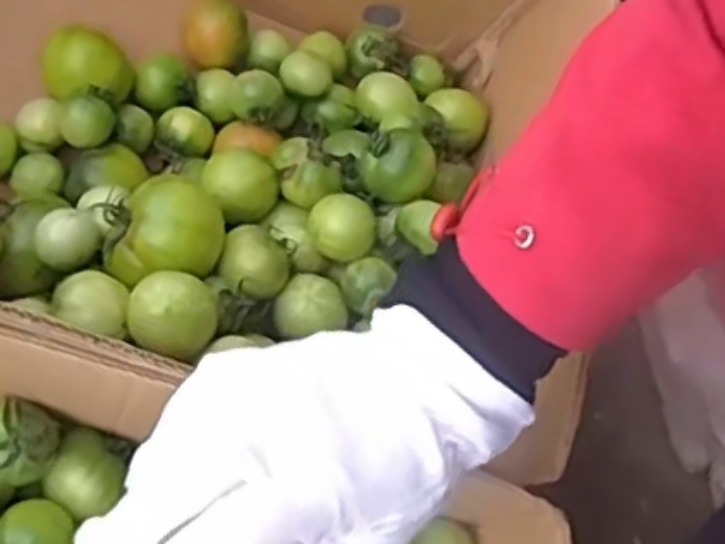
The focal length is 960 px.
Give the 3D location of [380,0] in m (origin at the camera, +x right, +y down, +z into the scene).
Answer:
(0.013, -0.196, 0.682)

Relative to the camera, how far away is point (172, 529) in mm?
366

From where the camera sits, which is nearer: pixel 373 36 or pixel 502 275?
pixel 502 275

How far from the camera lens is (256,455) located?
0.364m

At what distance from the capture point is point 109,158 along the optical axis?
59.1cm

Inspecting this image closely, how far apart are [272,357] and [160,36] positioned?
0.402m

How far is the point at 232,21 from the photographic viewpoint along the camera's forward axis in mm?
643

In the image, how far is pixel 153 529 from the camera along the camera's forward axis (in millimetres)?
369

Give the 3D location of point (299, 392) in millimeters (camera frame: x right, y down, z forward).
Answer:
(-25, 45, 377)

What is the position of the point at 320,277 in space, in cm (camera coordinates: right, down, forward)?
(-2.5, 0.2, 55.5)

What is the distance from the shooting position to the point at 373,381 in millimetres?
385

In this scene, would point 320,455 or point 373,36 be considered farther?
point 373,36

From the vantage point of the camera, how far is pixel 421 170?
0.577m

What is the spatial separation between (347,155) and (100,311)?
0.636 ft

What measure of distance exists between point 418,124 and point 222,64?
0.147m

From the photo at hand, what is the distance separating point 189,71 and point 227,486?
1.219 feet

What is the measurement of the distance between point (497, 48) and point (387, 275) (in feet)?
0.680

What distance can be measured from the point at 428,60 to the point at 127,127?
8.51 inches

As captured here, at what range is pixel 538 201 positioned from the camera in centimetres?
37.6

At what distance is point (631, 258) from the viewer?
38.0cm
